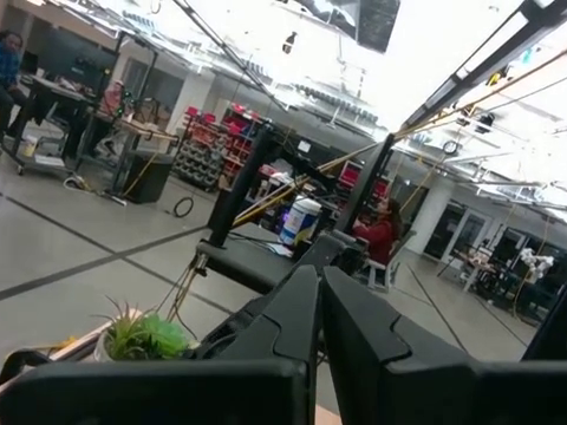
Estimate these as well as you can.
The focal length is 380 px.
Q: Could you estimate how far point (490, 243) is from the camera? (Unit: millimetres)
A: 4490 millimetres.
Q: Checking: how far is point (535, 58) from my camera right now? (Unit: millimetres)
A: 3087 millimetres.
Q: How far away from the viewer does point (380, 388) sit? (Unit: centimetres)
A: 5.9 centimetres.
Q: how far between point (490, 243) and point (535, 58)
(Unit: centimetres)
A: 218.7 centimetres.
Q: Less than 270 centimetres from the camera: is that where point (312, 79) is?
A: No.
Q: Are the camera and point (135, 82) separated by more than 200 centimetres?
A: Yes.
